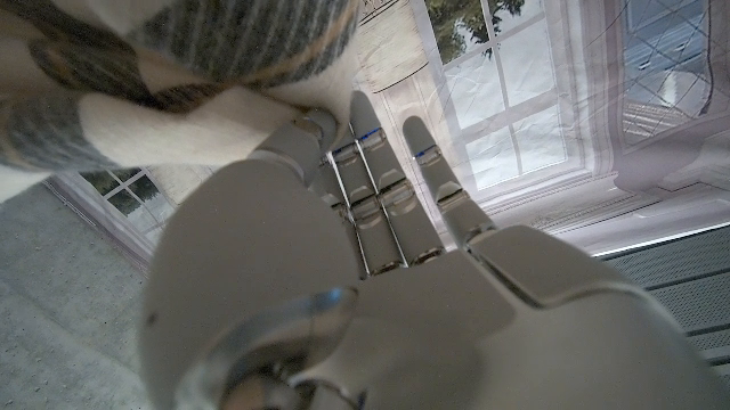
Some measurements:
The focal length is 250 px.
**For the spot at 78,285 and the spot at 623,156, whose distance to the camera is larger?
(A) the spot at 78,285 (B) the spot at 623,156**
(A) the spot at 78,285

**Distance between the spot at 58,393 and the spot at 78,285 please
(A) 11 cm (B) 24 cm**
(B) 24 cm

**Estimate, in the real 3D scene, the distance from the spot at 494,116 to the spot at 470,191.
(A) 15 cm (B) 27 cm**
(A) 15 cm

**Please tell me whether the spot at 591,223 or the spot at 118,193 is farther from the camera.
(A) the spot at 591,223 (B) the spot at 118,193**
(B) the spot at 118,193

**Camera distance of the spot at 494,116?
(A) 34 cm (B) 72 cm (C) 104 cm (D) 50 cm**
(D) 50 cm

